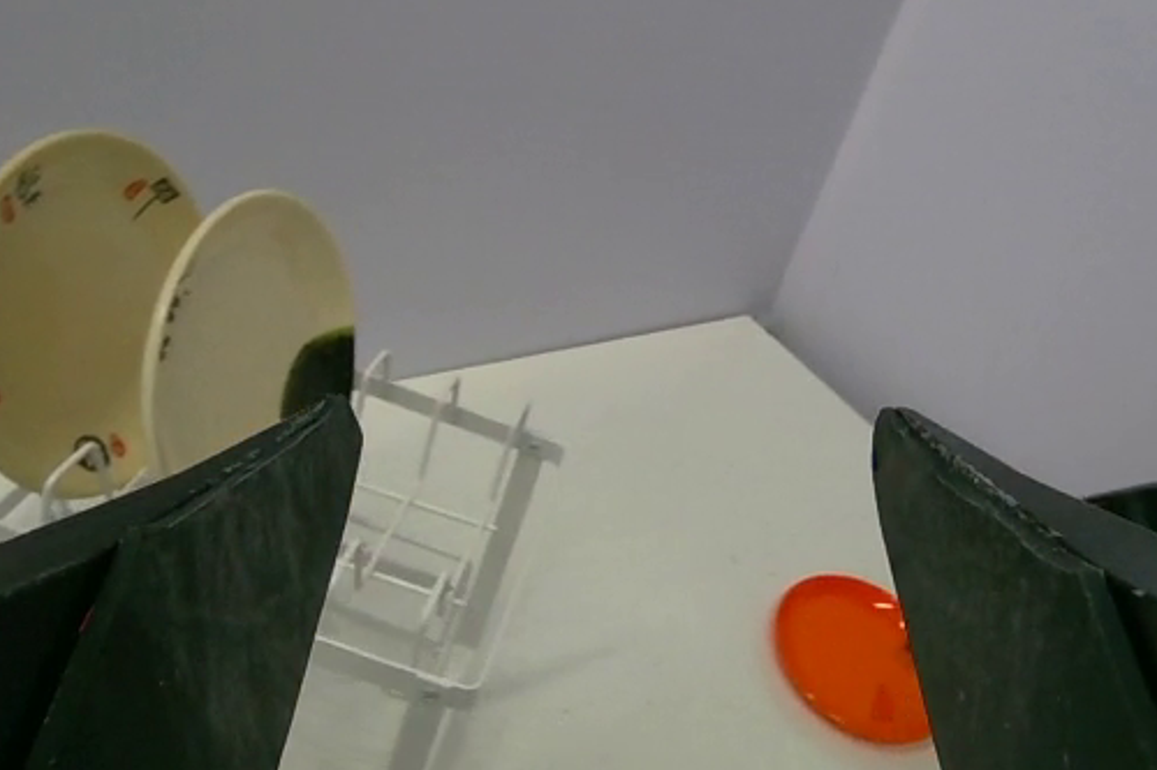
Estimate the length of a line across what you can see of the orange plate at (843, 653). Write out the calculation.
Physical size ≈ 13.7 cm
Edges: (826, 576), (864, 738)
Size in the image = √((864 - 826)² + (738 - 576)²) = 166 px
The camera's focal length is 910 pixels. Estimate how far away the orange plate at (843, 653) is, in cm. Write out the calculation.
Distance = focal length × physical size / size in the image = 910 × 13.7 / 166 = 75.1 cm
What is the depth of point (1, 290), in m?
0.340
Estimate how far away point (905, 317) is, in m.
1.020
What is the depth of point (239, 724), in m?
0.108
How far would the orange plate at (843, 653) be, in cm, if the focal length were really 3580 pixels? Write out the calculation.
Distance = focal length × physical size / size in the image = 3580 × 13.7 / 166 = 295.5 cm
